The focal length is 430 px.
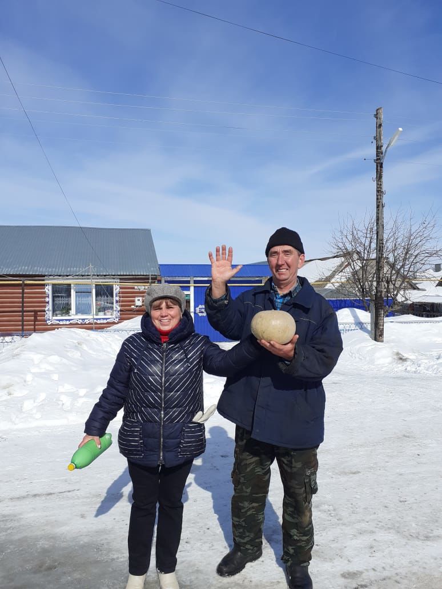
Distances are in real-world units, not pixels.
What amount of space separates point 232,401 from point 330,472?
6.46 feet

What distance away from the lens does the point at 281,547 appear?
2971mm

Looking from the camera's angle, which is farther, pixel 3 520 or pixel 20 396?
pixel 20 396

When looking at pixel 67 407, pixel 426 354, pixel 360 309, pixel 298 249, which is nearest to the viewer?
pixel 298 249

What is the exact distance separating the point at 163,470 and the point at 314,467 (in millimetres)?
922

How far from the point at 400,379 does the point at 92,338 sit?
712cm

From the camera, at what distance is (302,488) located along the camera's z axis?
2.61 m

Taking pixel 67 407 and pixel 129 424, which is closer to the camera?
pixel 129 424

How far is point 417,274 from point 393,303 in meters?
2.22

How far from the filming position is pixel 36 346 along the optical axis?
819 cm

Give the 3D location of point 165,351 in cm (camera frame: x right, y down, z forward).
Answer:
(-33, 34, 259)

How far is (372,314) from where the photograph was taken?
12961mm

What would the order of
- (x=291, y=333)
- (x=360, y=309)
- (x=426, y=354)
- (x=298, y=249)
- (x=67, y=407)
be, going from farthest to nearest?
(x=360, y=309) → (x=426, y=354) → (x=67, y=407) → (x=298, y=249) → (x=291, y=333)

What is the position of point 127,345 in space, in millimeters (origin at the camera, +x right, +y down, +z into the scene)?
(-568, 309, 2615)

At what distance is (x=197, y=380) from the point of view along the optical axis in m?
2.66

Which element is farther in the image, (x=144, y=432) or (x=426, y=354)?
(x=426, y=354)

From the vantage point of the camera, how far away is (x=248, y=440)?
2.77 m

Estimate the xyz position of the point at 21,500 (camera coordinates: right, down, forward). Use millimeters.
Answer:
(-1677, 1740, 3645)

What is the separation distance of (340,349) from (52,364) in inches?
233

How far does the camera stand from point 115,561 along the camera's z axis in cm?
278

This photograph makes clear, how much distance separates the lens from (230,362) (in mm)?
2523

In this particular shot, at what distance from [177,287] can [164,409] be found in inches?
29.4

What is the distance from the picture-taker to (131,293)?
17.7 m
